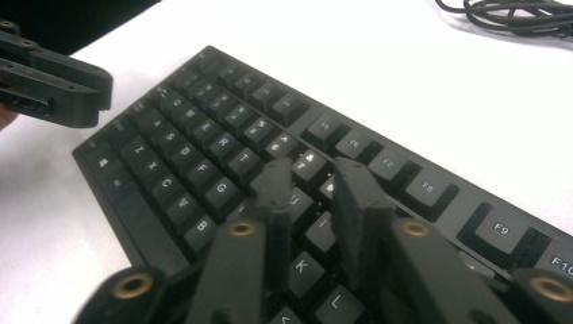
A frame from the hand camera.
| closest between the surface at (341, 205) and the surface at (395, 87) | the surface at (341, 205) |
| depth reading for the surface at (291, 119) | 16.3 cm |
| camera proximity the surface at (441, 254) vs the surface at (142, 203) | the surface at (441, 254) |
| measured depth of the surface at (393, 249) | 6.5 cm |
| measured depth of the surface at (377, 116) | 17.6 cm |
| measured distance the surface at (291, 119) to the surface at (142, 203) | 9.2 cm |
